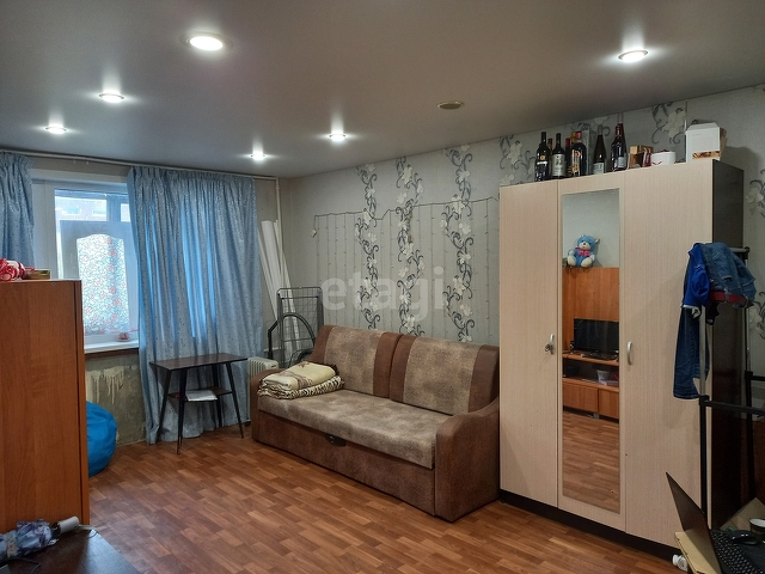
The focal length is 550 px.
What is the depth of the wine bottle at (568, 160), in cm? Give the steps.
Edge pixels: (568, 137), (568, 177)
True span: about 24.2 cm
Span in the image = 177 - 137 = 40 px
Distance from the camera = focal length * true span / span in the image = 550 * 24.2 / 40 = 332.8 cm
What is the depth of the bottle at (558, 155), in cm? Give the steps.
Edge pixels: (557, 132), (557, 179)
True span: about 27.3 cm
Span in the image = 179 - 132 = 47 px
Distance from the camera = focal length * true span / span in the image = 550 * 27.3 / 47 = 319.5 cm
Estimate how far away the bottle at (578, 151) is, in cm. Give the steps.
Edge pixels: (579, 130), (579, 176)
True span: about 26.2 cm
Span in the image = 176 - 130 = 46 px
Distance from the camera = focal length * true span / span in the image = 550 * 26.2 / 46 = 313.3 cm
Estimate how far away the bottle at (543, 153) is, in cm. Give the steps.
Edge pixels: (544, 131), (541, 181)
True span: about 30.1 cm
Span in the image = sqrt((544 - 541)^2 + (181 - 131)^2) = 50 px
Distance from the camera = focal length * true span / span in the image = 550 * 30.1 / 50 = 331.1 cm
